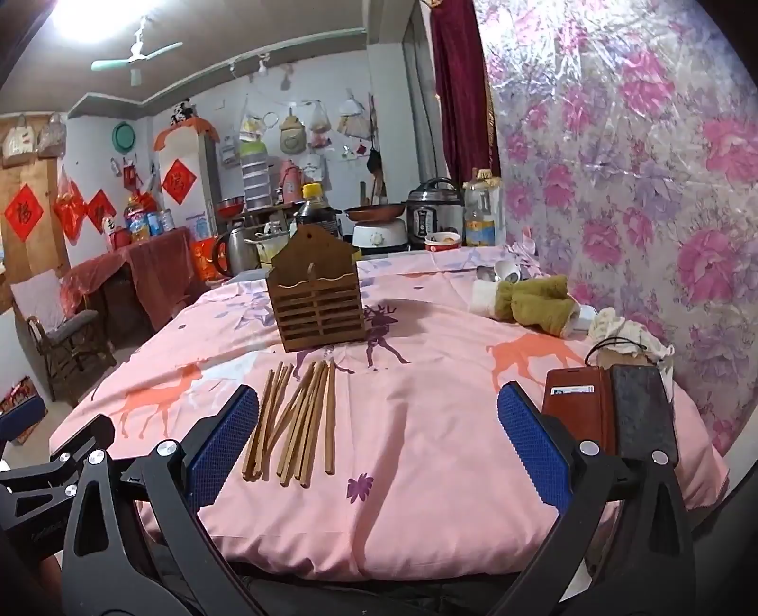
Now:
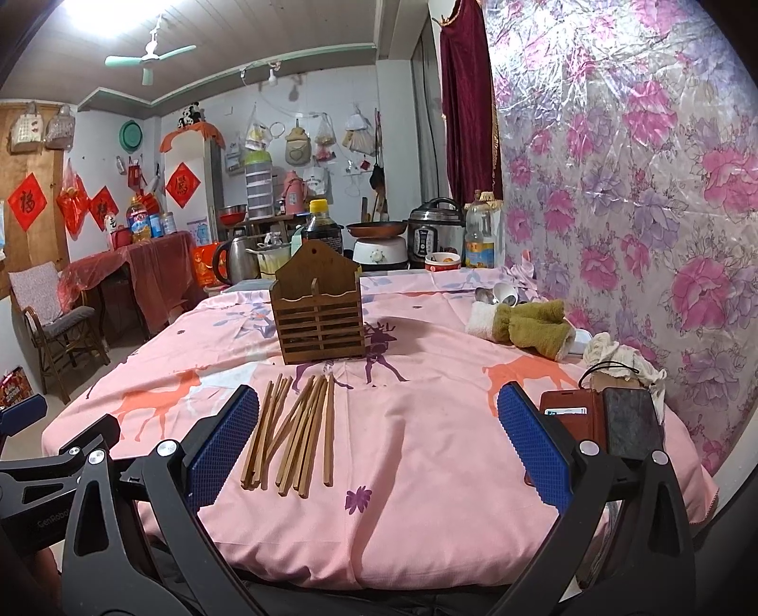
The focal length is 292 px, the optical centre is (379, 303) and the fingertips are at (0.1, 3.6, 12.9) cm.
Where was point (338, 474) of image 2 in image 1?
[339, 462]
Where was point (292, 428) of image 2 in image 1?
[292, 416]
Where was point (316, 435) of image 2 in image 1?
[317, 422]
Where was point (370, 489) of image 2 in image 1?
[372, 476]
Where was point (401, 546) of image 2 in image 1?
[404, 535]
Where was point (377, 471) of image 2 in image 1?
[379, 458]
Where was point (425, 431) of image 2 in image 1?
[427, 414]
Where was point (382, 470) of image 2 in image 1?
[384, 456]
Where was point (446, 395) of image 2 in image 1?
[449, 376]
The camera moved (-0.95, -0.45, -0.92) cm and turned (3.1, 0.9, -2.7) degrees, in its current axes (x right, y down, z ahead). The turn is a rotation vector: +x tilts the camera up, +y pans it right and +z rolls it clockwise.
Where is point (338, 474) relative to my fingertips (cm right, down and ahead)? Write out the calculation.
In image 1: (339, 462)
Lens distortion: large, but it mostly cancels out here
Corrected for the turn = (339, 462) rotated by (-3.1, -0.9, 2.7) degrees = (325, 481)
Shift in x = 325 - 338 = -13 px
Pixels from centre = 325 - 379 = -54 px
Depth = (focal length * move right - pixels from centre * move ahead) / shift = (292 * (-0.95) - (-54) * (-0.92)) / (-13) = (-277.4 - 49.68) / (-13) = -327.08 / (-13) = 25.2 cm
Right of the camera: about -4.0 cm
Down from the camera: about 17.0 cm
From the fingertips = (right, down, depth) - fingertips = (-4.0, 17.0, 25.2) - (0.1, 3.6, 12.9) = (-4.1, 13.4, 12.3) cm
Between the fingers? no
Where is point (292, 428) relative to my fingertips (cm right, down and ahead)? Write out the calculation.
In image 1: (292, 416)
Lens distortion: too large to triangulate
Depth by eye: about 32.5 cm
Right of the camera: about -10.8 cm
Down from the camera: about 15.4 cm
From the fingertips = (right, down, depth) - fingertips = (-10.8, 15.4, 32.5) - (0.1, 3.6, 12.9) = (-10.9, 11.8, 19.6) cm
Between the fingers? no
